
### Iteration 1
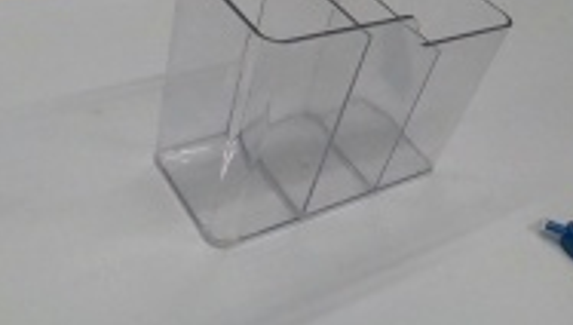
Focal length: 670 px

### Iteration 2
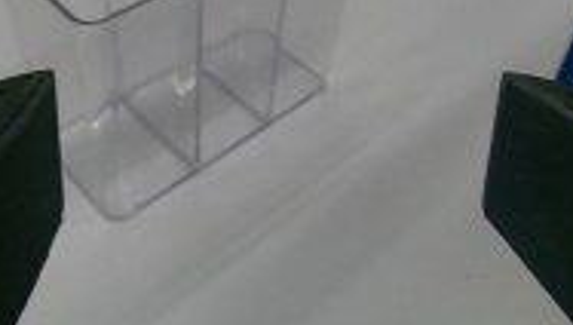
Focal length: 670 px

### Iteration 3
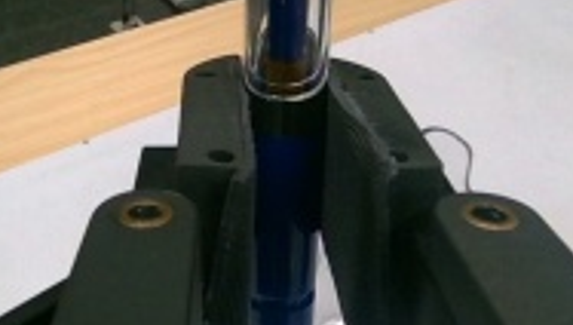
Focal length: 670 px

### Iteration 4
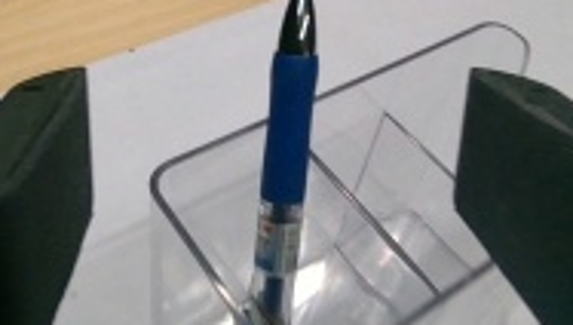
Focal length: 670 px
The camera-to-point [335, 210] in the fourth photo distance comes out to 0.18m.
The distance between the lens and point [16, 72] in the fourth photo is 0.33m.
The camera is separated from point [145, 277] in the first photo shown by 0.25m.
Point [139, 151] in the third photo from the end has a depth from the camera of 0.24m.
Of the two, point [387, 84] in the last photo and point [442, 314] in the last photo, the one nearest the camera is point [442, 314] in the last photo.
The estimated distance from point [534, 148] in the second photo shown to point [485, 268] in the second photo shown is 0.18m.
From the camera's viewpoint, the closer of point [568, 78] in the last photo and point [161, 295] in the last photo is point [161, 295] in the last photo.
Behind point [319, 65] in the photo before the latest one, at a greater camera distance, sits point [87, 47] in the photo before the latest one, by 0.31m.
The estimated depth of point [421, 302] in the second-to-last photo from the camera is 0.09m.
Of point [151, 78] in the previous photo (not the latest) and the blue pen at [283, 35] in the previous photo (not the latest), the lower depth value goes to the blue pen at [283, 35] in the previous photo (not the latest).
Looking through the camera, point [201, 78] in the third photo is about 0.11m away.
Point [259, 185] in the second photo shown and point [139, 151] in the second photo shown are 0.06m apart.
